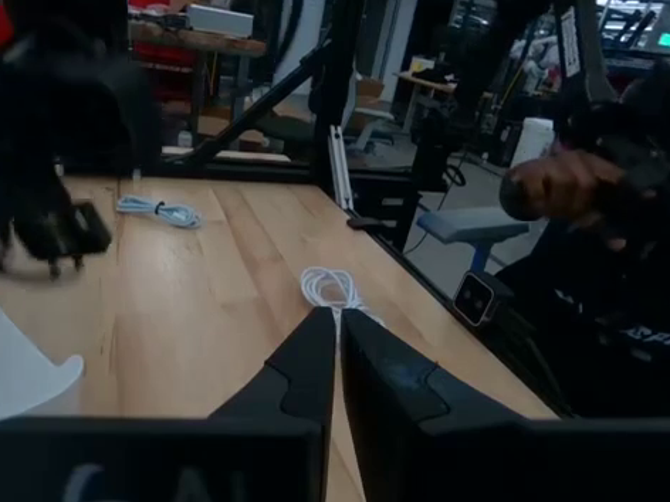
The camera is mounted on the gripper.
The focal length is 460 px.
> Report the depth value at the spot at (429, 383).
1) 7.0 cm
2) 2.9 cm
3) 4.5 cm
1
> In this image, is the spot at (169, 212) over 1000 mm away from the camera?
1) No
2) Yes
1
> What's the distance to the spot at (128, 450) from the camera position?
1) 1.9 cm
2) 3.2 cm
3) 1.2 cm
2
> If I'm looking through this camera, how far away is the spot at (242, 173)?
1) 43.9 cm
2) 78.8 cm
2
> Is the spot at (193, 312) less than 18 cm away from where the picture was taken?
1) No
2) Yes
1
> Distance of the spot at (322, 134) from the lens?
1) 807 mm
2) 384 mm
1
